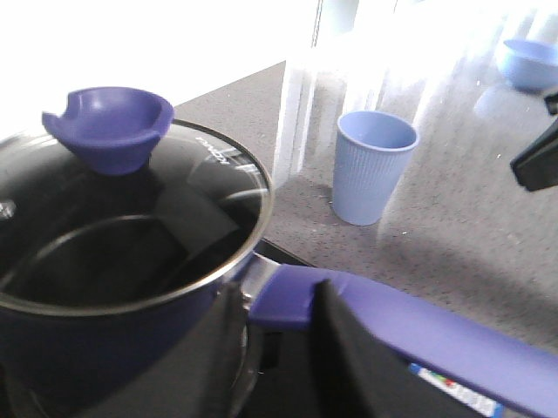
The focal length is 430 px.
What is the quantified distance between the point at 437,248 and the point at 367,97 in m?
0.350

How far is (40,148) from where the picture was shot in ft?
0.806

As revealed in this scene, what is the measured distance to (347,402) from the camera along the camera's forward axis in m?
0.067

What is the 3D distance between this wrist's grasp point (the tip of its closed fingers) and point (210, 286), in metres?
0.087

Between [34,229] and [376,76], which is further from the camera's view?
[376,76]

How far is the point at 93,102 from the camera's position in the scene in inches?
8.86

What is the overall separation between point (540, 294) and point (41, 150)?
433mm

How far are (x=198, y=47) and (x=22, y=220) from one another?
453mm

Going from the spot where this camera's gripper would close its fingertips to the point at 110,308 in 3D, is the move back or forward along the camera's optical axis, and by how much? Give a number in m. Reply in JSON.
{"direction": "forward", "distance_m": 0.058}

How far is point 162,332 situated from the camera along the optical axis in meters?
0.198

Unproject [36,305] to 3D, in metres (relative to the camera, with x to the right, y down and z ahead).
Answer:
(-0.096, 0.045, 0.171)

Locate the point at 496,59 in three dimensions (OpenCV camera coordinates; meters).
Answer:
(0.471, -0.287, 0.942)

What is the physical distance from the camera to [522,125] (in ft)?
2.299

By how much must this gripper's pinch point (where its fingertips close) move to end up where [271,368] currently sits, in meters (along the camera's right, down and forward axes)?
(-0.006, 0.099, 0.206)

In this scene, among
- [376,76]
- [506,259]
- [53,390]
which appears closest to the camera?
[53,390]

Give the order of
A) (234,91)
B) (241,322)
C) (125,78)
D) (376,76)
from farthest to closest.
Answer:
(376,76), (234,91), (125,78), (241,322)

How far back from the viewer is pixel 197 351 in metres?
0.077

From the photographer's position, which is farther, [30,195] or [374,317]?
[30,195]

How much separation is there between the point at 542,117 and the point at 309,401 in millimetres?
810

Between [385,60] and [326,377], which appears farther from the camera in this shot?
[385,60]

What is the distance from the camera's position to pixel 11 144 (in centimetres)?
24.5

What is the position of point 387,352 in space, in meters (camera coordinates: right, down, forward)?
(0.019, 0.028, 0.076)

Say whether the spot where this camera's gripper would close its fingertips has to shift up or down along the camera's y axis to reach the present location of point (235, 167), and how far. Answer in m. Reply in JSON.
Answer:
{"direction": "up", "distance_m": 0.048}

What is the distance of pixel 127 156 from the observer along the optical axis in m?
0.203

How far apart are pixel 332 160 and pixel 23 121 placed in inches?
14.00

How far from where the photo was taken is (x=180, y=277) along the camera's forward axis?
209 millimetres

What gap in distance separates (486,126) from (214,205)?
1.931 feet
